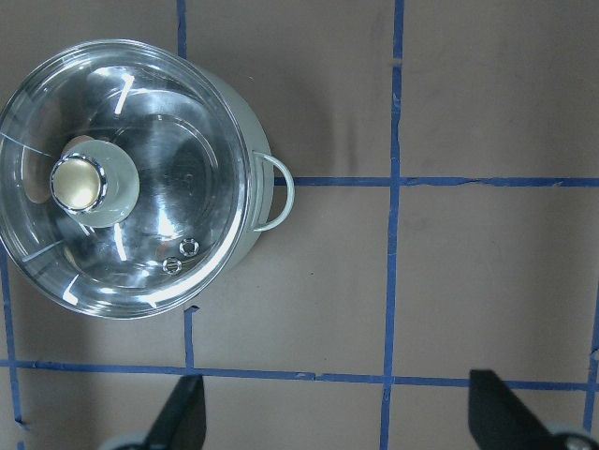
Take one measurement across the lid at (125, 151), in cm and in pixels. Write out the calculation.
Real size ~ 24.5 cm
Edges: (125, 40), (125, 317)
Size in pixels = 317 - 40 = 277 px
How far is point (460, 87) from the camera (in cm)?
47.6
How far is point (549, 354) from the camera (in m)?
0.51
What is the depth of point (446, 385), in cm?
52.1
